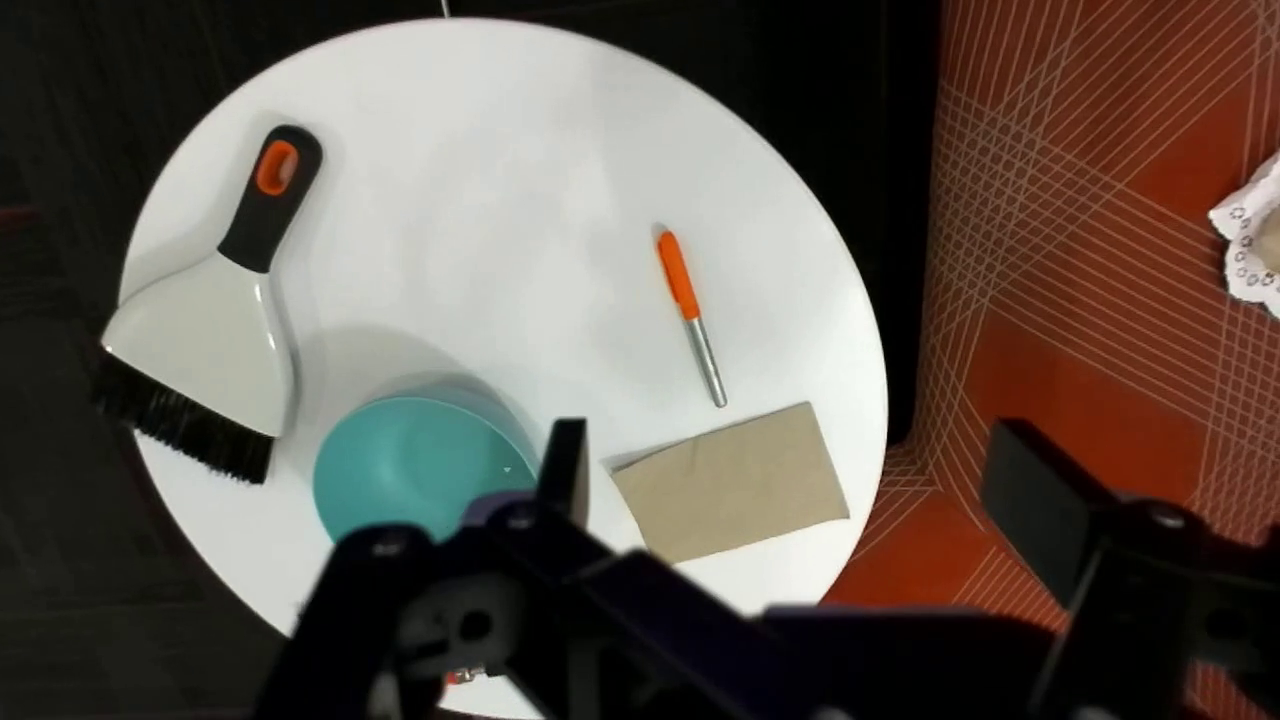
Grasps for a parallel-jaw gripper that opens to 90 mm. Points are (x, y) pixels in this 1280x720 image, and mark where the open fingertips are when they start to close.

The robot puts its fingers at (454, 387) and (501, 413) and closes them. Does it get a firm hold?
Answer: No

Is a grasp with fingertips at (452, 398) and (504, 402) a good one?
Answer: No

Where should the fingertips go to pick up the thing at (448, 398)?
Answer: [[475, 430], [518, 392]]

